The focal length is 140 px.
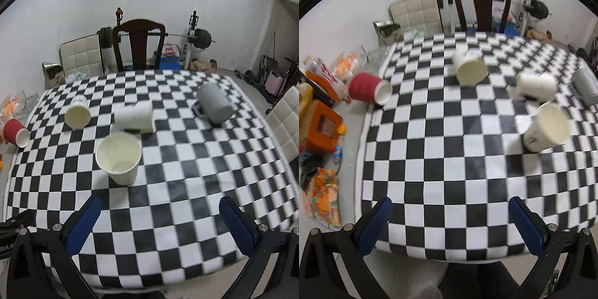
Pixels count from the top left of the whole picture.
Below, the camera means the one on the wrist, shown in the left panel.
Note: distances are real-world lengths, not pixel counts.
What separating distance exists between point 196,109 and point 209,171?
0.190 m

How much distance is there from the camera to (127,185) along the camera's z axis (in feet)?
0.882

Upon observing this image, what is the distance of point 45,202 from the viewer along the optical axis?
0.240m

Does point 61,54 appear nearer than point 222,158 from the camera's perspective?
No

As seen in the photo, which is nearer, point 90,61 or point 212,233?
point 212,233

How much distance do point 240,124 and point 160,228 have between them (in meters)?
0.377

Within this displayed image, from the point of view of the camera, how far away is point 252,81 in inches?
77.50

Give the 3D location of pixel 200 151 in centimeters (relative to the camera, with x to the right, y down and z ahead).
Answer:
(11.6, 0.5, 31.4)

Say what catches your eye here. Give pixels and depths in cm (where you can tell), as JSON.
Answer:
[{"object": "white paper cup", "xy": [120, 159]}, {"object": "grey mug", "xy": [215, 107], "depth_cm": 32.5}, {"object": "checkered tablecloth", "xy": [184, 184], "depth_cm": 27.1}, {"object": "red ribbed cup", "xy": [16, 134]}]

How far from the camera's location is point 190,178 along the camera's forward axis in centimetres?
27.8

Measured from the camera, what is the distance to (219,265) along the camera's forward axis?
174 mm

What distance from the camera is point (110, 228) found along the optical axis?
22.3cm

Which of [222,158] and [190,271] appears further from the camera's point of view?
[222,158]

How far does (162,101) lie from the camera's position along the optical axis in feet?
1.354

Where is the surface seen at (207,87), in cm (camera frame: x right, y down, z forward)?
(15.9, -17.7, 34.7)

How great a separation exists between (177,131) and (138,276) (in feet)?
1.086

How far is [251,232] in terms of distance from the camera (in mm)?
58

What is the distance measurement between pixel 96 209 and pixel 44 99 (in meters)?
0.598
